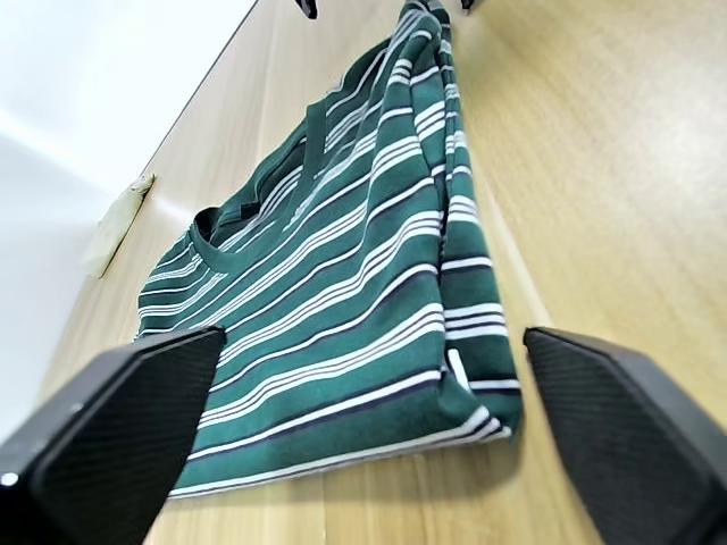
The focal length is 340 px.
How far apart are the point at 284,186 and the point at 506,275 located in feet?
0.59

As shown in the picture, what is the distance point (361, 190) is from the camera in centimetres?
16.8

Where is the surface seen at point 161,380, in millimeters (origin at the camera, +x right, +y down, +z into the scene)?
(-41, 17, 69)

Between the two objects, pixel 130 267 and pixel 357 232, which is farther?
pixel 130 267

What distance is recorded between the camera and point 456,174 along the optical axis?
0.419ft

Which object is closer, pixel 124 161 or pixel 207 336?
pixel 207 336

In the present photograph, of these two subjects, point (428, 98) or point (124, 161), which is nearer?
point (428, 98)

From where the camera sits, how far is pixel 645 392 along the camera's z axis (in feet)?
0.18

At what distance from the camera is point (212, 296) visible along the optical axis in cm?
25.4

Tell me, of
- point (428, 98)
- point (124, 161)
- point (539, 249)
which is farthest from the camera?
point (124, 161)

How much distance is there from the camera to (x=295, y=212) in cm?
21.4

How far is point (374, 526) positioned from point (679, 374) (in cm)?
9.4

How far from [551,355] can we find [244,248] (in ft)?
0.71

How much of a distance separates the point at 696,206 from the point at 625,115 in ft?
0.13

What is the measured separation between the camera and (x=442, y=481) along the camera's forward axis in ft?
0.33

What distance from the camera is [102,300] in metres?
0.51

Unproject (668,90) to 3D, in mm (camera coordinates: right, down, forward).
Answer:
(88, -60, 99)

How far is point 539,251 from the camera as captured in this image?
10.7 cm

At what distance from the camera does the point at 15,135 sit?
0.70 m

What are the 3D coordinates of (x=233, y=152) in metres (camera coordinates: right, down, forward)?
(-0.148, -0.159, 0.382)

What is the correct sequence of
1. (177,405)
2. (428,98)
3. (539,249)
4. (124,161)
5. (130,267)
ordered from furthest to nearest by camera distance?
(124,161)
(130,267)
(428,98)
(539,249)
(177,405)

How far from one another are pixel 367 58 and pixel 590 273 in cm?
19.0

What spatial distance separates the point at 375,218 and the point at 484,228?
4.1cm
